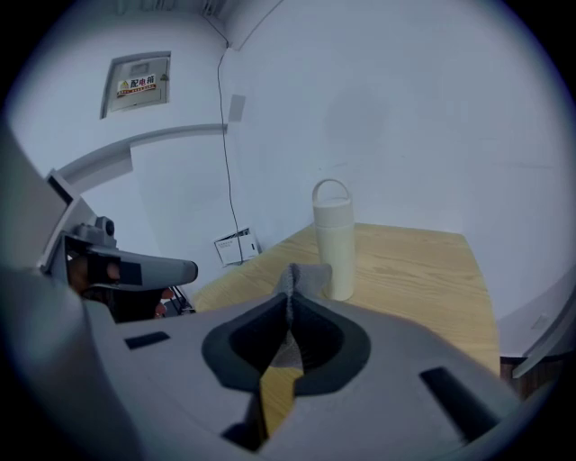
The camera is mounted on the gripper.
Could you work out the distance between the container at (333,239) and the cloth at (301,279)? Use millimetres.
86 mm
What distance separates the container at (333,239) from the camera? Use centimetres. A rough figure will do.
18 cm
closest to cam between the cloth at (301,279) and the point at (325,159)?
The cloth at (301,279)
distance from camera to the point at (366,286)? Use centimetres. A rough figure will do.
24 cm
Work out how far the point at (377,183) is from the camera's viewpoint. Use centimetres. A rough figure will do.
43 cm
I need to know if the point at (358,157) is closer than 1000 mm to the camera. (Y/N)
Y
